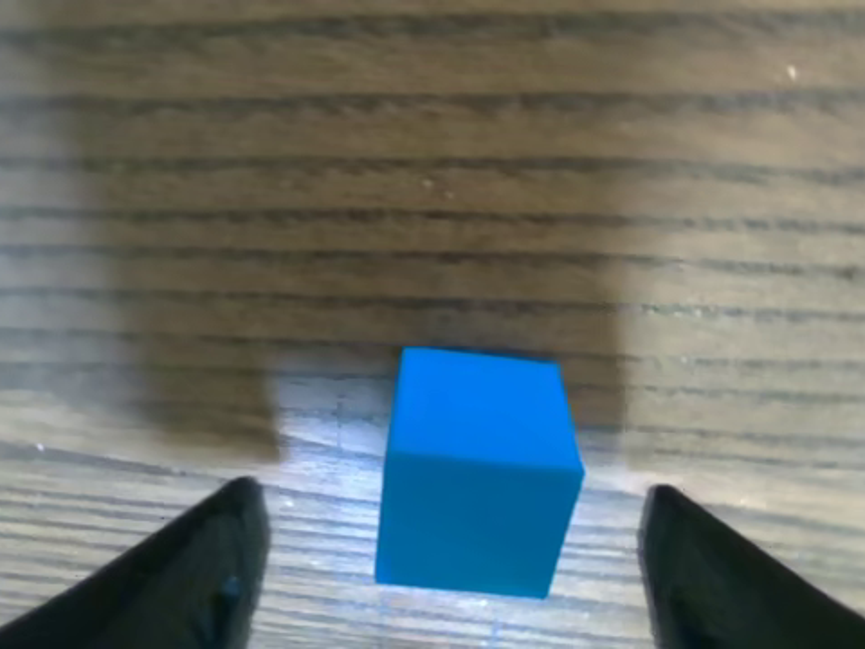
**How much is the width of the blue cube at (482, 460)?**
About 2.5 cm across.

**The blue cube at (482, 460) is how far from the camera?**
Somewhere near 7.5 cm.

